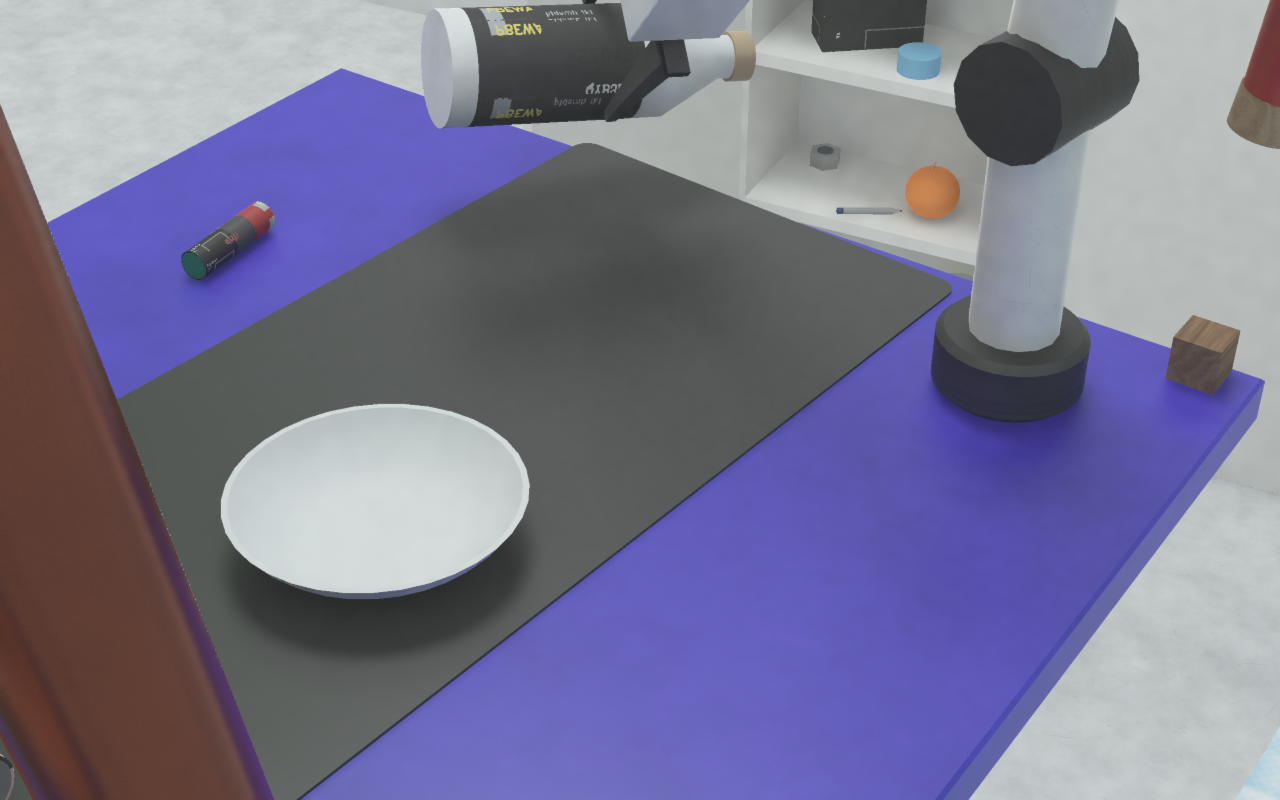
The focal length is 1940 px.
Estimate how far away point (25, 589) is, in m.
0.398
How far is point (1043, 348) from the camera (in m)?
0.982
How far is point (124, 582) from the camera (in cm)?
41.2
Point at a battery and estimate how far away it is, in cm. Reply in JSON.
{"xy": [227, 240], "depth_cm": 110.6}
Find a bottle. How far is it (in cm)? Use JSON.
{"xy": [554, 64], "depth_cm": 109.7}
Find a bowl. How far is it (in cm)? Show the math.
Pixel: (375, 500)
Edge pixels: (221, 501), (527, 501)
Size in the image = 527 - 221 = 306 px
True size ≈ 14.0 cm
Depth = focal length × true size / size in the image = 1940 × 14.0 / 306 = 88.8 cm
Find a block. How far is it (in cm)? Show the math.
Pixel: (1202, 354)
Edge pixels: (1191, 387), (1213, 322)
Size in the image = √((1213 - 1191)² + (387 - 322)²) = 69 px
True size ≈ 3.6 cm
Depth = focal length × true size / size in the image = 1940 × 3.6 / 69 = 101.2 cm
